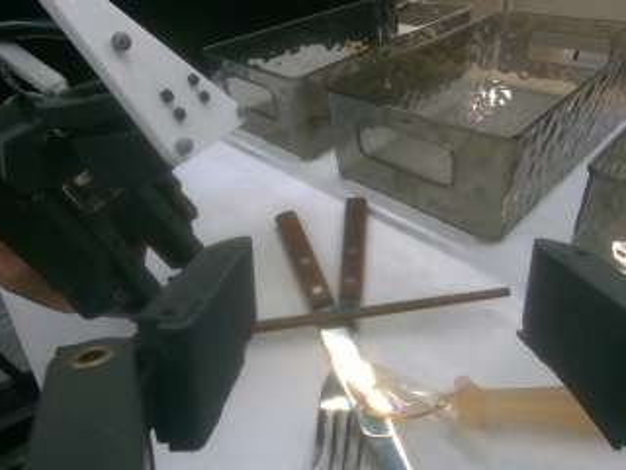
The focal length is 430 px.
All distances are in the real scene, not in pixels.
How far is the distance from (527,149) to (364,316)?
0.442ft

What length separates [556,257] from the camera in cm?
8.9

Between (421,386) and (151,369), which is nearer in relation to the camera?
(151,369)

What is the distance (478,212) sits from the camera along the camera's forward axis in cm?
26.3

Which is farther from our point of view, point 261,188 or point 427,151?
point 261,188

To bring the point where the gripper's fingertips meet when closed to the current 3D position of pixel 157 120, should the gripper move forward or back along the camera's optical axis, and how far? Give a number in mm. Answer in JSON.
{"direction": "forward", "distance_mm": 45}

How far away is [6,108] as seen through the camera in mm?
162

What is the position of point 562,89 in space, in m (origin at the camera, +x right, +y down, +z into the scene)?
(0.262, -0.153, 0.422)

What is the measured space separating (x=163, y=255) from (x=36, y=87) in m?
0.10

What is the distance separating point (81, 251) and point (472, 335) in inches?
7.33

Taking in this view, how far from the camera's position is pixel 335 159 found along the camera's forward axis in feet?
1.27

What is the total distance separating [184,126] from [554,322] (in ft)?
0.46

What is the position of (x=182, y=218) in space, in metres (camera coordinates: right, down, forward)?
(-0.068, -0.009, 0.234)

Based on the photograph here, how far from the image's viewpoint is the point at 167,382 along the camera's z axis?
6.9 centimetres

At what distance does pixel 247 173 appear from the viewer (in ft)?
1.27

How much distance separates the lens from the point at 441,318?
23.1cm

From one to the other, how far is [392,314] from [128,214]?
0.483ft

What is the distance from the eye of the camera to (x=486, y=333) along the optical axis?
21.8cm

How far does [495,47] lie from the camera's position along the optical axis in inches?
17.69

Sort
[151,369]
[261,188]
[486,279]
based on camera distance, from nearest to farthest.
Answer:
[151,369] < [486,279] < [261,188]

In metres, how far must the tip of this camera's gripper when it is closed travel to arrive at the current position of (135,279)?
0.12

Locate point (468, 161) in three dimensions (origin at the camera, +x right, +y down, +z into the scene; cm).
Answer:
(9.4, -4.4, 24.7)

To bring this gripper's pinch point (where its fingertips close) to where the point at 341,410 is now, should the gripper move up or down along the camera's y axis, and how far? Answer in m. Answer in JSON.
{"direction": "down", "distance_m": 0.075}

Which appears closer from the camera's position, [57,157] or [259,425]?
[57,157]

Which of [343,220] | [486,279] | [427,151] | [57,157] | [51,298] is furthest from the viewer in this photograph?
[343,220]

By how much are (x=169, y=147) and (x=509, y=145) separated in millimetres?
173

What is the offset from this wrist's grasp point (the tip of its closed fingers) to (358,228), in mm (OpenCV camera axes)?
(13, -11, 178)
